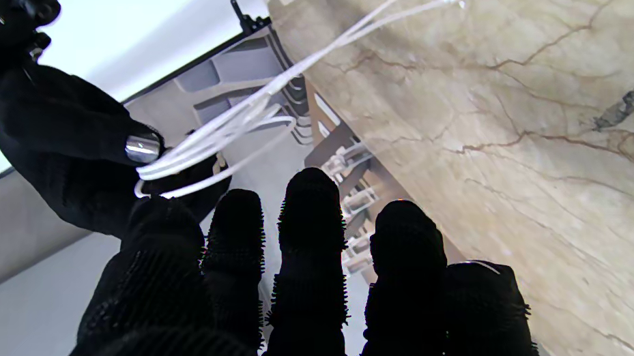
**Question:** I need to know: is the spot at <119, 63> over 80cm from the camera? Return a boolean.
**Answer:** True

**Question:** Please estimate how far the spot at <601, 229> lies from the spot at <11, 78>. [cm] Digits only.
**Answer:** 35.1

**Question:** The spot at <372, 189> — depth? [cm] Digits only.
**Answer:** 65.6

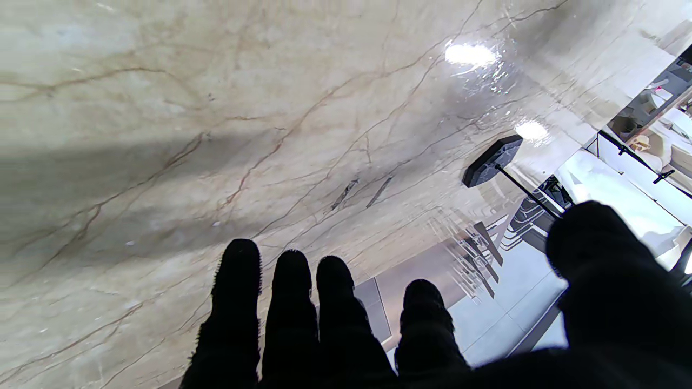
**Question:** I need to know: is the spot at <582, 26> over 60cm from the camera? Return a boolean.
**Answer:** False

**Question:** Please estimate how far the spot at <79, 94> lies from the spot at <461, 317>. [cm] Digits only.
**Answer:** 76.2

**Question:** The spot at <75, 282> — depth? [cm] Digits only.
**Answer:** 17.6

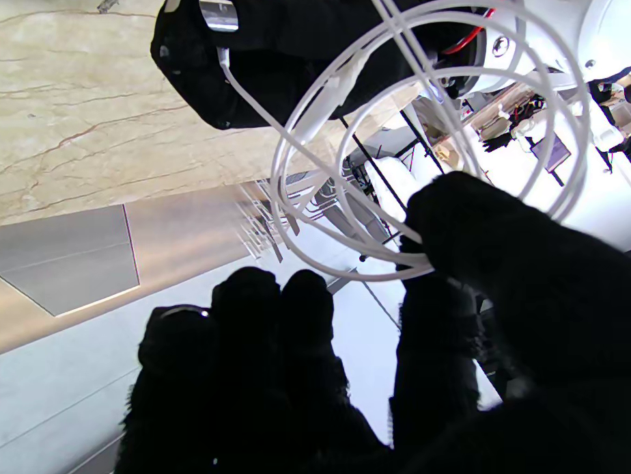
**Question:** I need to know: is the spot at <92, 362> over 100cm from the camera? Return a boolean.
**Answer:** False

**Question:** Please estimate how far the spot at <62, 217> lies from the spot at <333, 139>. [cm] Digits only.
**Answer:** 54.4

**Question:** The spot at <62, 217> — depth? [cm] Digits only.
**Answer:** 50.1

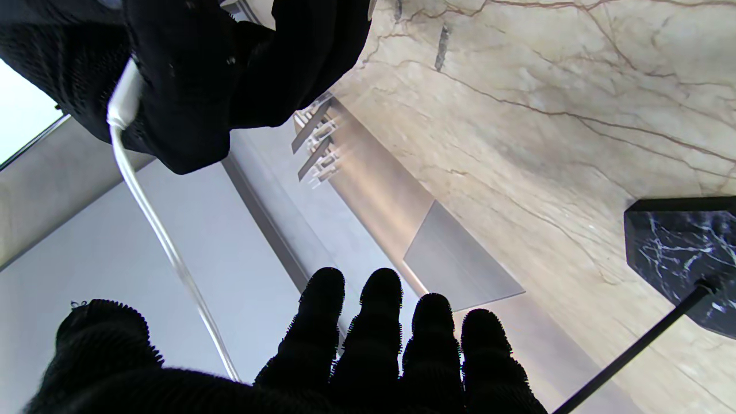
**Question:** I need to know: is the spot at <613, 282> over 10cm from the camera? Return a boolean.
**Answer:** True

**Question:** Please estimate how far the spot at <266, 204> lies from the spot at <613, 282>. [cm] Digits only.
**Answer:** 59.3

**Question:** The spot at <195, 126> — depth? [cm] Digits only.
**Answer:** 8.8

